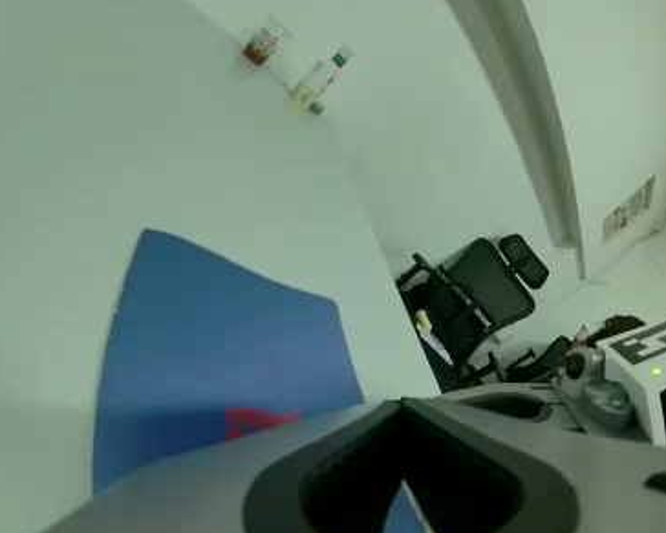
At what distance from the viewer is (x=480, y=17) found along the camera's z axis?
0.652 meters

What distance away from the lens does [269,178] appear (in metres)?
0.327

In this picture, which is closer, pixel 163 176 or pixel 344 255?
pixel 163 176

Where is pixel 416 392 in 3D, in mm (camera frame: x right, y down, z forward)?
(77, 125, 248)

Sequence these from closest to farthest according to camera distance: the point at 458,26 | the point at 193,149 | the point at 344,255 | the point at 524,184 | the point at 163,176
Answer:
the point at 163,176 < the point at 193,149 < the point at 344,255 < the point at 458,26 < the point at 524,184

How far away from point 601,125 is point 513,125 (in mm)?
459

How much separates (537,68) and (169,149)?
1154 mm

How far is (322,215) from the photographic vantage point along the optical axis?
0.367 m

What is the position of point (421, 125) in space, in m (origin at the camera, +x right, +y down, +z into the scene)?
(0.315, -0.536, 0.933)

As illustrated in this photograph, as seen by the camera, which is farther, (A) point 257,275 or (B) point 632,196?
(B) point 632,196

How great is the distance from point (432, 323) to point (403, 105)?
100.9 centimetres

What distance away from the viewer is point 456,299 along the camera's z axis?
4.067 feet

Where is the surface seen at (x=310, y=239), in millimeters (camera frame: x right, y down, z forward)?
(-25, -30, 304)

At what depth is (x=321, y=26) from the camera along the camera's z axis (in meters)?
0.680

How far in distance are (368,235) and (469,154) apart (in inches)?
35.62

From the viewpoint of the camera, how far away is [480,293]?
4.482 feet

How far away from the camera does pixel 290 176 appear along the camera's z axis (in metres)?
0.370

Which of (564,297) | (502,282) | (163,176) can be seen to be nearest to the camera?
(163,176)

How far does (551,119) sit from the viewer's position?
0.844m

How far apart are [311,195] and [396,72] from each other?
71.8 centimetres

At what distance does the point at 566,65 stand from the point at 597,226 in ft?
4.102

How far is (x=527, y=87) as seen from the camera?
82.1 centimetres

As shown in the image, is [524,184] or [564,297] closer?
[524,184]
